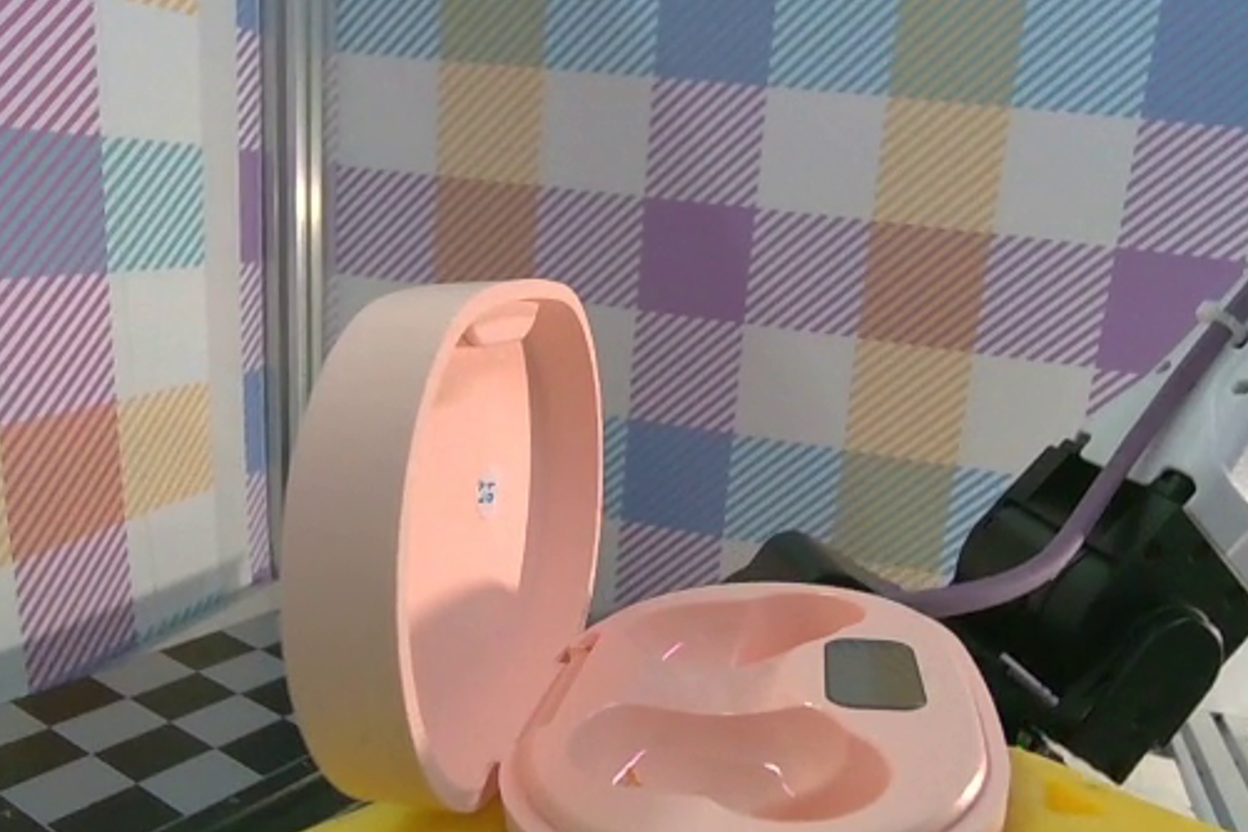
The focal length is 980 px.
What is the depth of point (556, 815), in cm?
6.5
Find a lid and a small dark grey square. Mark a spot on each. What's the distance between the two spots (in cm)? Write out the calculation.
Lid: pixel (447, 474), depth ≈ 8.3 cm
Small dark grey square: pixel (873, 673), depth ≈ 8.7 cm
Offset across the image ≈ 4.1 cm
Depth offset = 8.7 - 8.3 = 0.4 cm
Total distance = √(offset across the image² + depth offset²) = √(4.1² + 0.4²) = 4.1 cm
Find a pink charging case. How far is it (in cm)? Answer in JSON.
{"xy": [751, 778], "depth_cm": 7.5}
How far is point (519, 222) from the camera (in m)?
0.78
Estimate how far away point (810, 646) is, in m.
0.09
